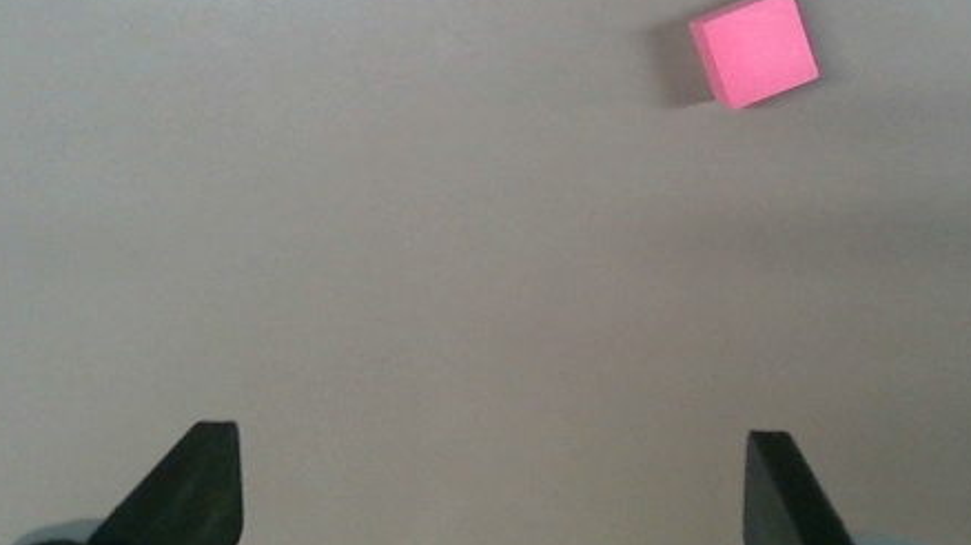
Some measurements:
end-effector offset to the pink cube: 14.0 cm to the right / 9.4 cm up / 38.9 cm forward
